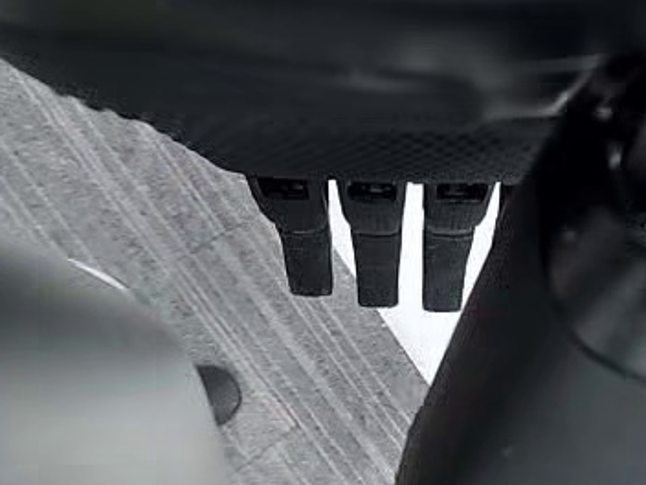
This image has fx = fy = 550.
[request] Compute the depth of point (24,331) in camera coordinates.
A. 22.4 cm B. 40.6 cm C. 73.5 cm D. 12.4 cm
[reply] D.
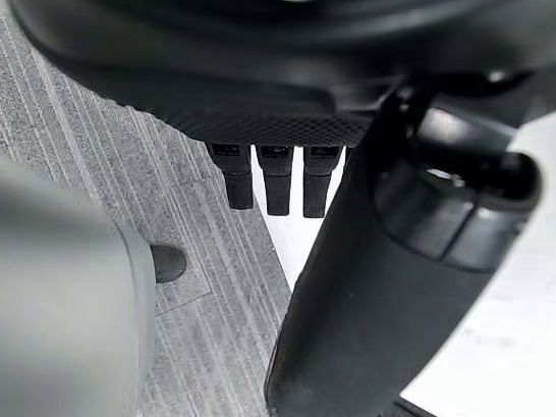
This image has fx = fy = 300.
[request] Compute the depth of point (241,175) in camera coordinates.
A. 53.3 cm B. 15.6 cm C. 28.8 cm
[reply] B.
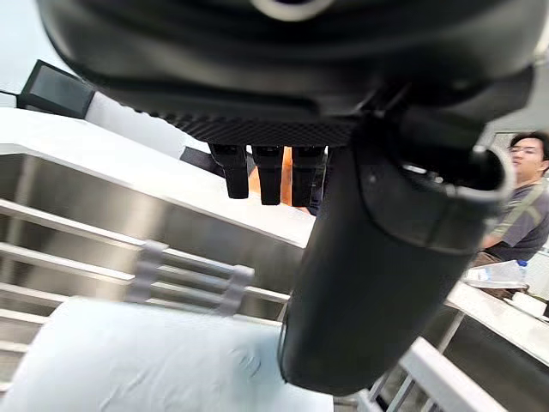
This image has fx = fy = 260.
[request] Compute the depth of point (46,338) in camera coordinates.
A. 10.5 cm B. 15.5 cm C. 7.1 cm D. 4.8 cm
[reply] A.
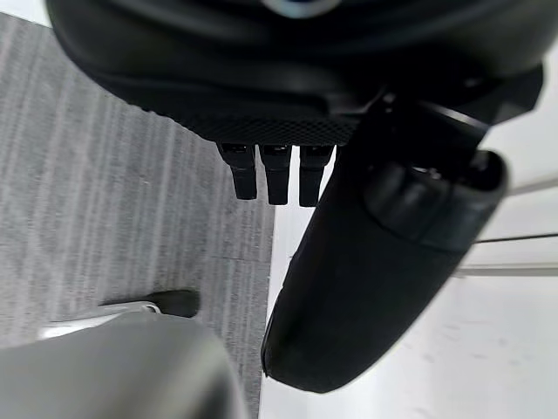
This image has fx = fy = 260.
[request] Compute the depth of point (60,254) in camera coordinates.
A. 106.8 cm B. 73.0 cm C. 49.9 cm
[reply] C.
